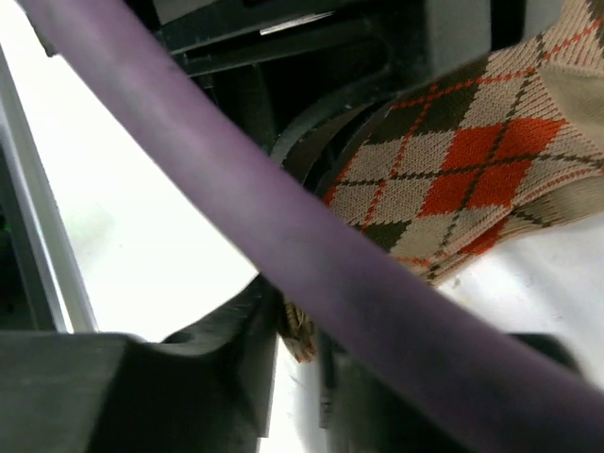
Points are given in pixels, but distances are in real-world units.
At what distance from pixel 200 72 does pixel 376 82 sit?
0.129 feet

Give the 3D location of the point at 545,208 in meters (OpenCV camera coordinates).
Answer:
(0.083, -0.006, 0.130)

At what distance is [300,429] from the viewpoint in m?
0.151

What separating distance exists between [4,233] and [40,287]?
0.043 meters

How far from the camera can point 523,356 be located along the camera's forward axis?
3.3cm

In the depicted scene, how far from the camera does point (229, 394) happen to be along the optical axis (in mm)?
72

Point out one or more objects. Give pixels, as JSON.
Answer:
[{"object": "purple cable", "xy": [283, 236]}]

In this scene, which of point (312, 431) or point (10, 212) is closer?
point (312, 431)

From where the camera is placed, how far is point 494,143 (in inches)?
5.38

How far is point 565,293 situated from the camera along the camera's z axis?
0.128 meters

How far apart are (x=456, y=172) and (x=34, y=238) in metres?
0.242

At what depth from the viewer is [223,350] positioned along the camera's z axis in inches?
2.67

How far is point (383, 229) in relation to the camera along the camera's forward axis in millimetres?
148

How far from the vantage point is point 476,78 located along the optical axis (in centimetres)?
14.6

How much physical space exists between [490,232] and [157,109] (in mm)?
121

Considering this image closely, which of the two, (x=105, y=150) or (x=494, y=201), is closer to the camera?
(x=494, y=201)

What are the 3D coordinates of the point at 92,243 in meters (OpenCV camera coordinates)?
(-0.124, 0.010, 0.211)

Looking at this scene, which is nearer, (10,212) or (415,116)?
(415,116)
